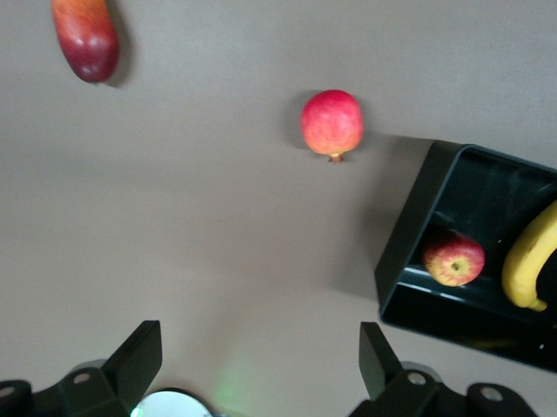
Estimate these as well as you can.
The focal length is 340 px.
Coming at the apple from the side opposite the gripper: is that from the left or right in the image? Right
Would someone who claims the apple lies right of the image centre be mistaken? No
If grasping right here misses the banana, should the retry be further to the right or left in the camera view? Right
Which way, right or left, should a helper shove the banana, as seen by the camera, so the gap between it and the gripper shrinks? Left
